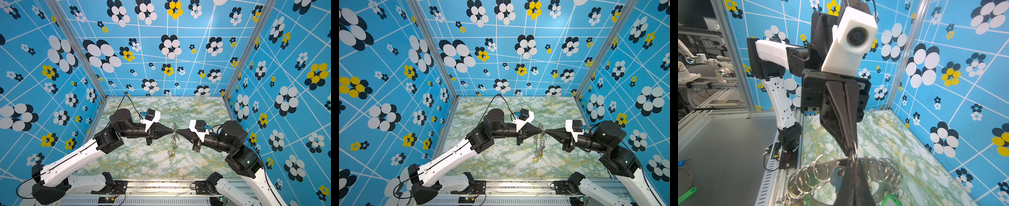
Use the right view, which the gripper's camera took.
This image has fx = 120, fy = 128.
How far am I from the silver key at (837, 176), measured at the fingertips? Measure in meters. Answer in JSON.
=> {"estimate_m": 0.025}
